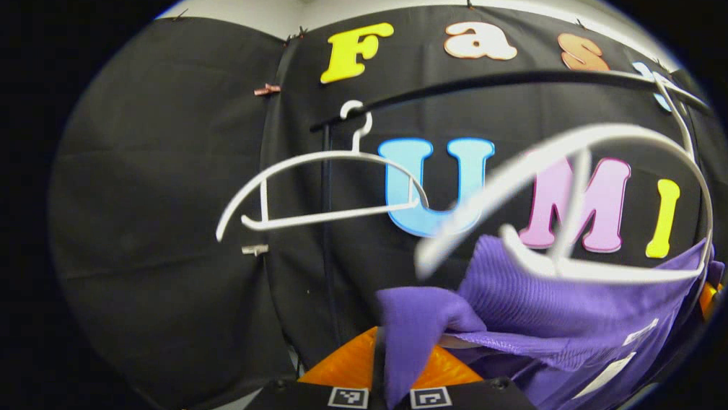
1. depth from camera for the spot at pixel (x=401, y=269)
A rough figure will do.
26 inches.
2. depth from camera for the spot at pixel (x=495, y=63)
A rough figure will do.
20 inches.
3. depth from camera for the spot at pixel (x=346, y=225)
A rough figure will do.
29 inches.
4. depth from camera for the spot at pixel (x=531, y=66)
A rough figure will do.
17 inches.
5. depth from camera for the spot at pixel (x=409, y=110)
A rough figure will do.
25 inches.
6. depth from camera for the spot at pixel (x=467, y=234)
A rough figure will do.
22 inches.
